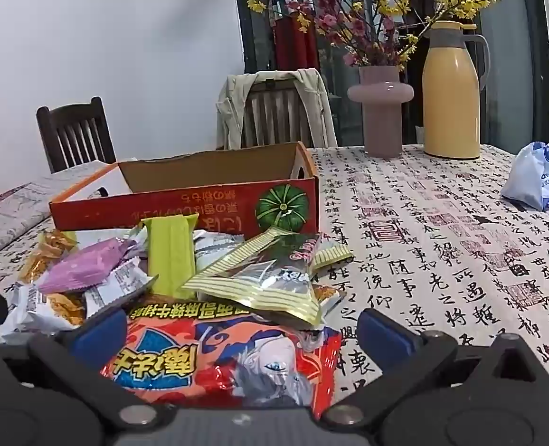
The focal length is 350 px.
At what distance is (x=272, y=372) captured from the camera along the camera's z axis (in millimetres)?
174

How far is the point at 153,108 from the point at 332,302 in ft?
6.557

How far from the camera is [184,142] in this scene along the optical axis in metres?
2.088

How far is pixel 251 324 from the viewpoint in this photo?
8.05 inches

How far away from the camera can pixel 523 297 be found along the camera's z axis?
0.828ft

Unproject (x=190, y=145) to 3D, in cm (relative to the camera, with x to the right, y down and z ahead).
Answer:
(-51.4, -48.2, 210.4)

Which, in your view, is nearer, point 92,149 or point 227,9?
point 92,149

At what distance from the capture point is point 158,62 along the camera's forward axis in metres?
1.882

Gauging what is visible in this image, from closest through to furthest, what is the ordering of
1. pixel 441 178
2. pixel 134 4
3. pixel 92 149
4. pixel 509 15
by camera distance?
pixel 441 178
pixel 92 149
pixel 134 4
pixel 509 15

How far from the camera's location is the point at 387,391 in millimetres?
62

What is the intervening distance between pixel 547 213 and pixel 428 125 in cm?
39.8

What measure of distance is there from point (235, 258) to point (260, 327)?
3.46 inches

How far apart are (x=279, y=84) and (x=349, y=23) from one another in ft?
3.048

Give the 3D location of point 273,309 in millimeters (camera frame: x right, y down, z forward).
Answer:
(0, 53, 212)

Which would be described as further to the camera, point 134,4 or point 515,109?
point 515,109

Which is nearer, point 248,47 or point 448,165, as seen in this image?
point 448,165

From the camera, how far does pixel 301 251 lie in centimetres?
27.4

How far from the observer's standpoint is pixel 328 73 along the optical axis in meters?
2.187

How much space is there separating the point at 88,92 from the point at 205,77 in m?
0.889

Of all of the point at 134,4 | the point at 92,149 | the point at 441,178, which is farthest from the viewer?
the point at 134,4

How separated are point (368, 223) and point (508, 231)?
0.185 m

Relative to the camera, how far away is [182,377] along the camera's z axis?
180 millimetres

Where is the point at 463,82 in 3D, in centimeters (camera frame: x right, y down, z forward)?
(41.9, -30.5, 65.1)
